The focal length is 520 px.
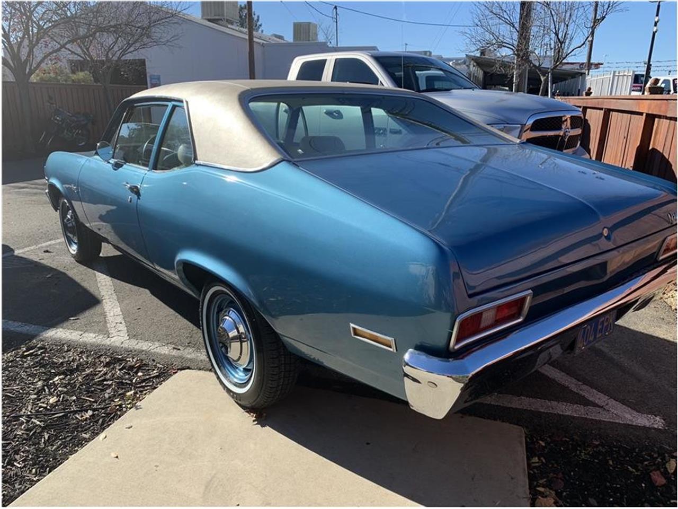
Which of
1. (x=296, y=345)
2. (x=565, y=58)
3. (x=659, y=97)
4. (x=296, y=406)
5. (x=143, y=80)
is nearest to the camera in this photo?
(x=296, y=345)

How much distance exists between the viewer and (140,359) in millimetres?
3359

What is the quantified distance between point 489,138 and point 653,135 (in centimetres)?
389

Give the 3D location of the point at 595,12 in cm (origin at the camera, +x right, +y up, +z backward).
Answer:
(846, 795, -1706)

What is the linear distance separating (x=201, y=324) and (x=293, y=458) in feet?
3.14

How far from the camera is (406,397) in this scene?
1.90 meters

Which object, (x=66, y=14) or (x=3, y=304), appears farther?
(x=66, y=14)

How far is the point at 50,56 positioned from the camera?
15.8m

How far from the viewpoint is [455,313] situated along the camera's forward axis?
1733 mm

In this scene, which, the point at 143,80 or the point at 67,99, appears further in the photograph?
the point at 143,80

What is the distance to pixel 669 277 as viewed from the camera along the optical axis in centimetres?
260

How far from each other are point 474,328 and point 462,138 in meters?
1.80

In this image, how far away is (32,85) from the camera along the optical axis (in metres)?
14.8

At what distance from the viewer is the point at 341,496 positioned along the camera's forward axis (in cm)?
222

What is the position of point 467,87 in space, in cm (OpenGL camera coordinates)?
(174, 225, -698)

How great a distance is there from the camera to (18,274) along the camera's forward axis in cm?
491

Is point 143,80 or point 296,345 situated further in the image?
point 143,80

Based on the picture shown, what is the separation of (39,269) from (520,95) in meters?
5.80

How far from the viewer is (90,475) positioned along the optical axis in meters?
2.36

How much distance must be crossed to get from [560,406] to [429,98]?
2212mm

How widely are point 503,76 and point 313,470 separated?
2582 centimetres

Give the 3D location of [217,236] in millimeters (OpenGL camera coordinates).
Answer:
(-581, 87, -2473)

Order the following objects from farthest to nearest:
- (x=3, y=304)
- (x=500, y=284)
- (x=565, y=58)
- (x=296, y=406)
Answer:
(x=565, y=58) → (x=3, y=304) → (x=296, y=406) → (x=500, y=284)
